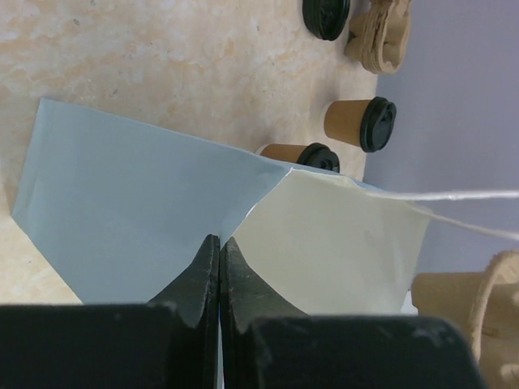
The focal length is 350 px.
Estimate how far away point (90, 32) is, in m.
0.318
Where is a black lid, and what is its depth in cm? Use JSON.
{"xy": [379, 113], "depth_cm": 53.6}
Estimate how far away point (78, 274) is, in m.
0.209
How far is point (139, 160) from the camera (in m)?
0.194
